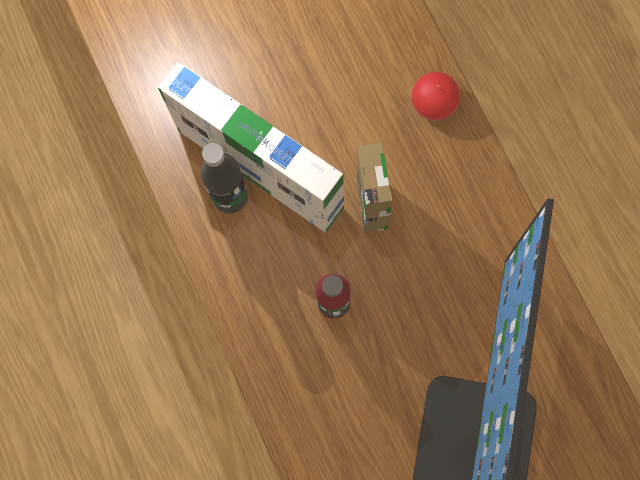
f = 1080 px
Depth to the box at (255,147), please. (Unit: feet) Approx. 5.1ft.
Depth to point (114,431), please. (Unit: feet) Approx. 7.8ft.
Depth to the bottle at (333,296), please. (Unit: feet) Approx. 5.2ft.
